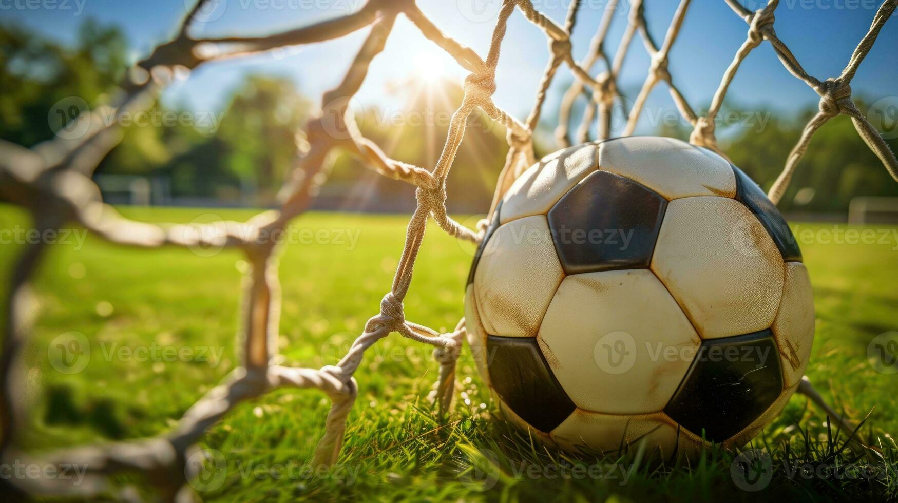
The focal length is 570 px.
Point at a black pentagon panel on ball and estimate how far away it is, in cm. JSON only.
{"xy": [606, 224], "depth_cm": 35.9}
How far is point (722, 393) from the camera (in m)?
0.344
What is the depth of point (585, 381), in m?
0.349
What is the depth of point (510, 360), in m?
0.379
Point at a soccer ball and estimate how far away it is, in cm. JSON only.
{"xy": [637, 299], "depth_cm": 34.0}
